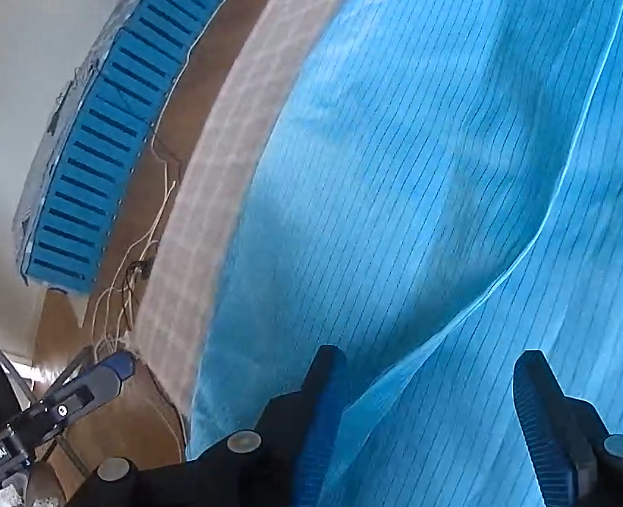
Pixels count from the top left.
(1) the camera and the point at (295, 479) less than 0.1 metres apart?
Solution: Yes
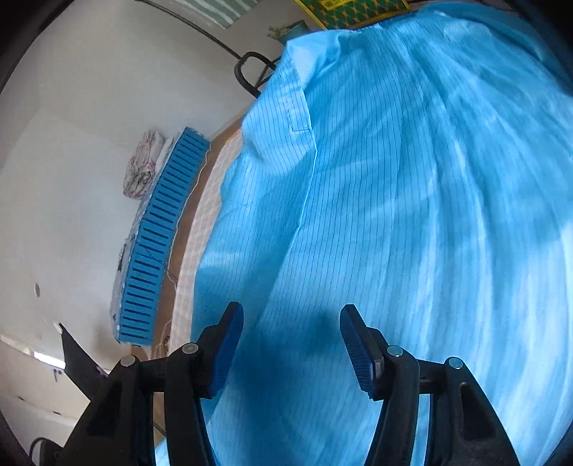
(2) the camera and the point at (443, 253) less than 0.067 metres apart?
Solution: No
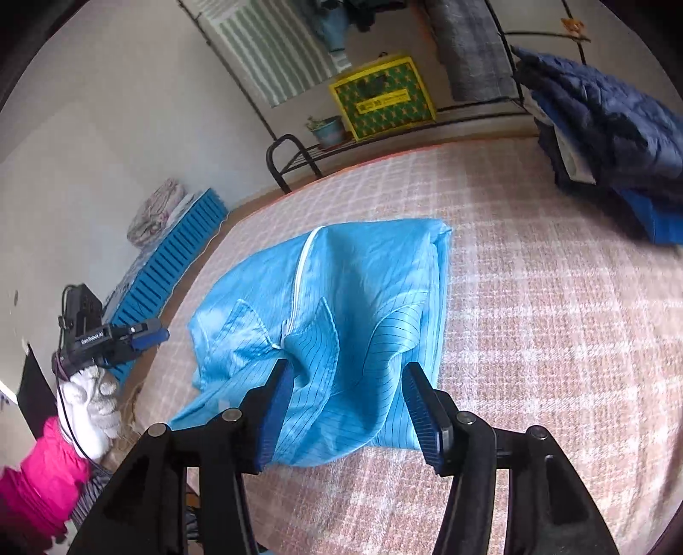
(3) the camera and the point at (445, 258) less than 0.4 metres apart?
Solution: Yes
